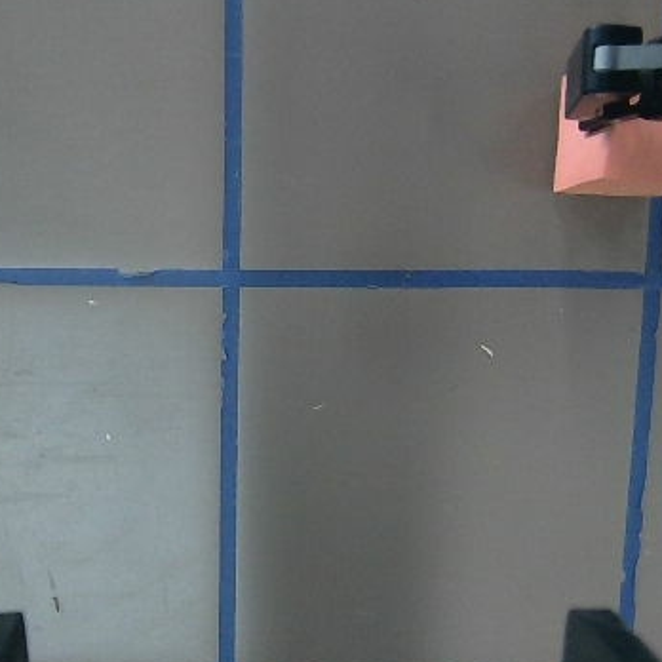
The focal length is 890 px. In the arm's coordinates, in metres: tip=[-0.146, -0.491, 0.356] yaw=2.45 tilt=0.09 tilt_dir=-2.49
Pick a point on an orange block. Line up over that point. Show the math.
Orange block: pixel (634, 147)
Spot straight below the gripper: (252, 404)
Gap right in the picture ≈ 0.187 m
Gap up in the picture ≈ 0.132 m
Picture right, in the arm's axes = (cos(yaw), sin(yaw)) = (cos(2.45), sin(2.45)) = (-0.770, 0.638)
Picture up, in the arm's axes = (-sin(yaw), cos(yaw)) = (-0.638, -0.770)
Move = gap right × picture right + gap up × picture up = 0.187 × (-0.770, 0.638) + 0.132 × (-0.638, -0.770) = (-0.228, 0.018) m
Goal = tip + move = (-0.146, -0.491) + (-0.228, 0.018) = (-0.374, -0.473) m
Distance to move = √((-0.228)² + 0.018²) = 0.229 m
Lined up to begin with (within 0.02 m)? 0.229 ≥ 0.02, so no
